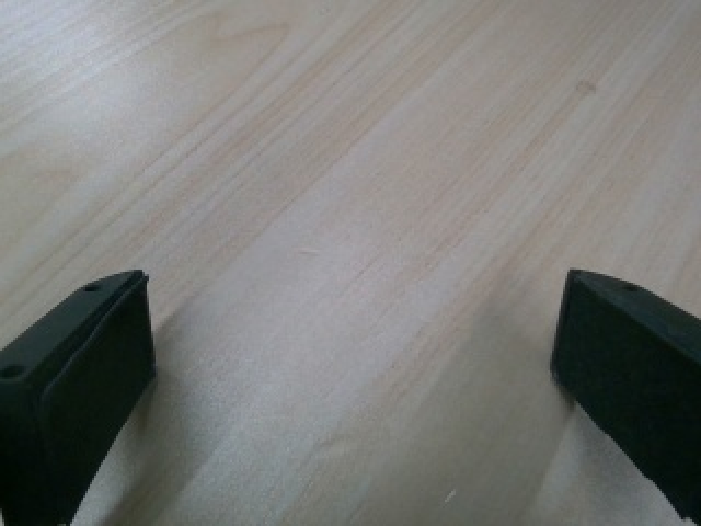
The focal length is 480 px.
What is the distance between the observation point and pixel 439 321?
11.0 cm

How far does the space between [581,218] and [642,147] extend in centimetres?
3.3

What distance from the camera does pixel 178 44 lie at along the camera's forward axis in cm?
14.6

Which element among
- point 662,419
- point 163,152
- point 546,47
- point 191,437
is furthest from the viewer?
point 546,47

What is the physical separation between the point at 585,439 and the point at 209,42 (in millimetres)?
148

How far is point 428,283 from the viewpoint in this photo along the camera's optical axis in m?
0.114

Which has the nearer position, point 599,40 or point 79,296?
point 79,296

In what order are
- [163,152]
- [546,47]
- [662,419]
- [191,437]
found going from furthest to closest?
[546,47]
[163,152]
[191,437]
[662,419]

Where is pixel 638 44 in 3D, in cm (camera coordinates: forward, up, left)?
(16.2, 7.1, -9.3)

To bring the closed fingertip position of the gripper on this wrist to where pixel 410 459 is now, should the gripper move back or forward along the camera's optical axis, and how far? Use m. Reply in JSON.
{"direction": "back", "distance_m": 0.018}

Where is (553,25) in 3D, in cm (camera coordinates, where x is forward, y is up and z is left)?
(16.4, 7.9, -6.7)

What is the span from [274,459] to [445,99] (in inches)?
4.31

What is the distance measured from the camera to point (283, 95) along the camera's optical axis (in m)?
0.139

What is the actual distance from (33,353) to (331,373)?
0.059m

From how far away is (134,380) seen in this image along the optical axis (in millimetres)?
84

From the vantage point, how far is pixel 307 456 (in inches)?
3.69

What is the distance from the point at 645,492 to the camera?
9.7 centimetres

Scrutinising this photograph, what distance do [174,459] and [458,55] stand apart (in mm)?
139

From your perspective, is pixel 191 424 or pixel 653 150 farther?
pixel 653 150

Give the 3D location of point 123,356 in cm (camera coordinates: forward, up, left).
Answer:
(7.5, -1.5, 3.7)

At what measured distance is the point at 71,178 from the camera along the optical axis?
119 mm

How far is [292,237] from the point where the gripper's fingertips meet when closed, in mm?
20

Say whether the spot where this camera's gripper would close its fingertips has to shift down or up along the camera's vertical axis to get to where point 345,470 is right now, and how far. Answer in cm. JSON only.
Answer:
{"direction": "down", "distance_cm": 3.3}

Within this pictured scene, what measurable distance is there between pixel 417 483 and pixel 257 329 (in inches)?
1.78

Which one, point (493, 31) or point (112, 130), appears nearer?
point (112, 130)

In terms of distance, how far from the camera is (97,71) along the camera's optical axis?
138mm

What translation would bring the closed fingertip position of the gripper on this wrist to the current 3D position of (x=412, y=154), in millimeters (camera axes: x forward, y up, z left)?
(19, 37, -18)
